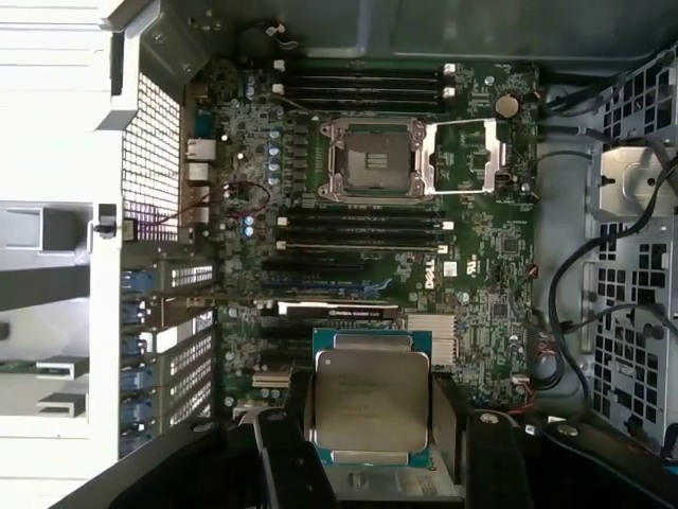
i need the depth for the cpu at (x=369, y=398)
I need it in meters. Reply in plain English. It's roughly 0.158 meters from the lens.
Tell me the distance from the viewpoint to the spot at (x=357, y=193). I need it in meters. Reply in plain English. It's roughly 0.375 meters from the lens.
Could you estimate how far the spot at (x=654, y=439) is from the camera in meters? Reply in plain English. Depth: 0.308 meters.
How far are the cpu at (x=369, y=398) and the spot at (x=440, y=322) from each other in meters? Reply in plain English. It comes to 0.229 meters.
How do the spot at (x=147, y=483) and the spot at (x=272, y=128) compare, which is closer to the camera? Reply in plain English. The spot at (x=147, y=483) is nearer the lens.
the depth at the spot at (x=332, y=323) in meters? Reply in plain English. It's roughly 0.379 meters from the lens.
